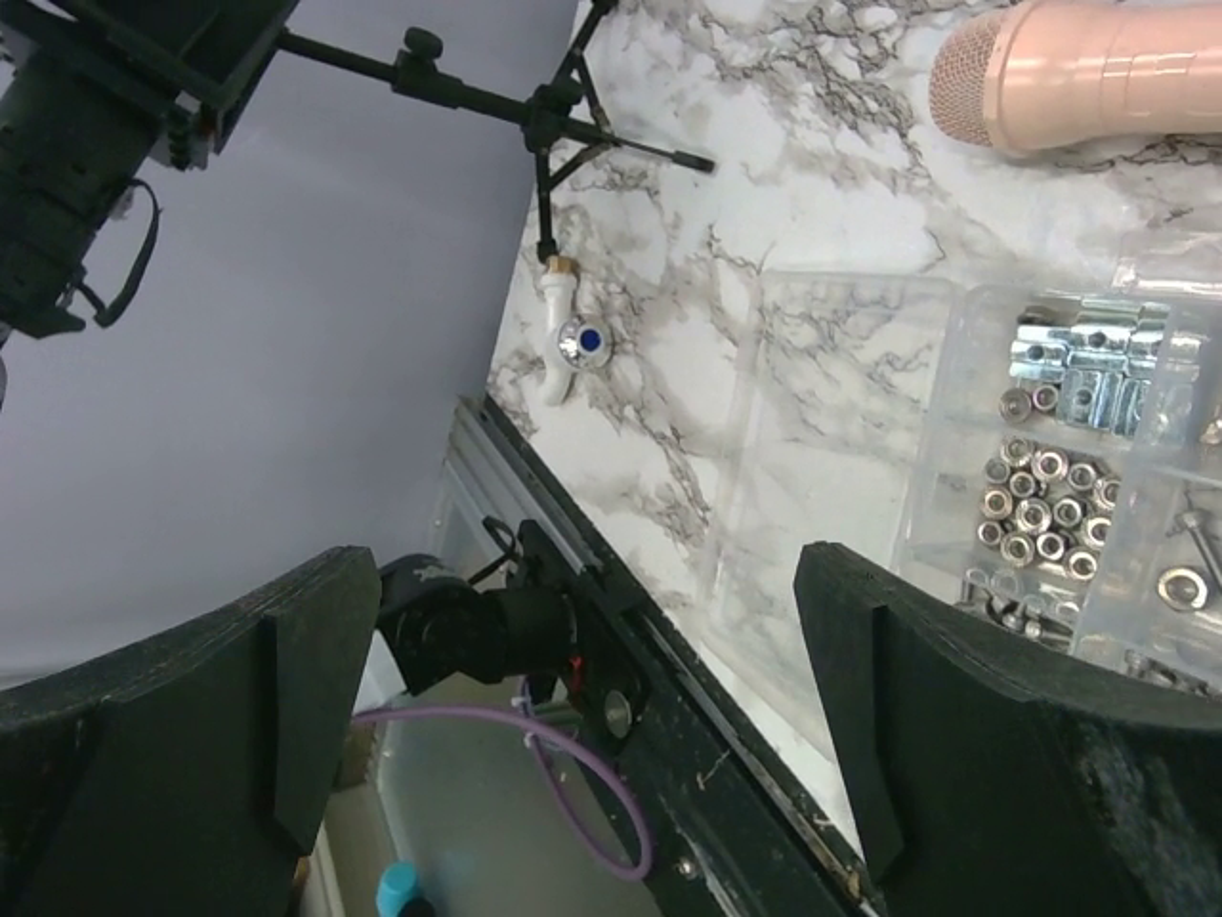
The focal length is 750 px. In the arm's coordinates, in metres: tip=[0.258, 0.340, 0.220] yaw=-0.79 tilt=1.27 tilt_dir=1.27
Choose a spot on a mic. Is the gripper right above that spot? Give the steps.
Mic: at (1041, 75)
Spot straight below the gripper: (1085, 555)
Error right in the picture: about 0.022 m, ignoring height (the point only appears left of the landing spot because of the viewpoint)
Error up in the picture: about 0.150 m
Picture right, in the arm's axes = (cos(yaw), sin(yaw)) = (cos(-0.79), sin(-0.79)) = (0.704, -0.710)
Picture up, in the arm's axes = (-sin(yaw), cos(yaw)) = (0.710, 0.704)
Move = error right * picture right + error up * picture up = 0.022 * (0.704, -0.710) + 0.150 * (0.710, 0.704) = (0.122, 0.090) m
Target = tip + move = (0.258, 0.340) + (0.122, 0.090) = (0.380, 0.430) m
Distance to move = sqrt(0.122^2 + 0.090^2) = 0.152 m
Lined up (within 0.02 m)? 0.152 >= 0.02, so no
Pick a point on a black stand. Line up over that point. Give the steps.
Black stand: at (545, 123)
Spot straight below the gripper: (1085, 555)
Error right in the picture: about -0.260 m
Error up in the picture: about 0.273 m
Picture right, in the arm's axes = (cos(yaw), sin(yaw)) = (cos(-0.79), sin(-0.79)) = (0.704, -0.710)
Picture up, in the arm's axes = (-sin(yaw), cos(yaw)) = (0.710, 0.704)
Move = error right * picture right + error up * picture up = -0.260 * (0.704, -0.710) + 0.273 * (0.710, 0.704) = (0.011, 0.377) m
Target = tip + move = (0.258, 0.340) + (0.011, 0.377) = (0.269, 0.717) m
Distance to move = sqrt(0.011^2 + 0.377^2) = 0.377 m
Lined up before the move (within 0.02 m)? 0.377 >= 0.02, so no
